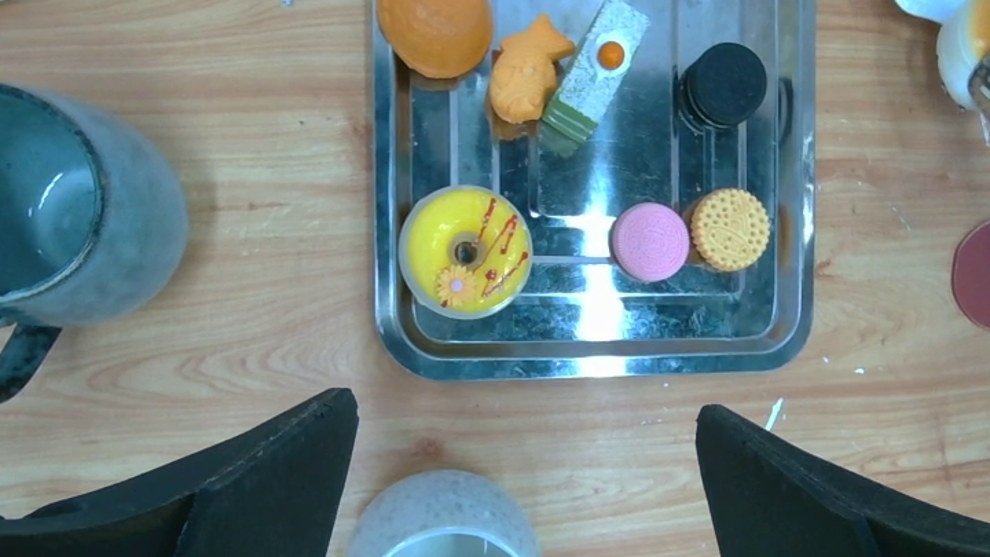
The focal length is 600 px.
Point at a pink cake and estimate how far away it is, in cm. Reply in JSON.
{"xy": [648, 237], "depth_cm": 34.0}
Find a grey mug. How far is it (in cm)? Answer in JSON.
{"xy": [61, 219], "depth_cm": 28.7}
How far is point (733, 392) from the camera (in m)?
0.364
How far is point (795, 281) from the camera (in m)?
0.362
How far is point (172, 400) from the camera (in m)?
0.304
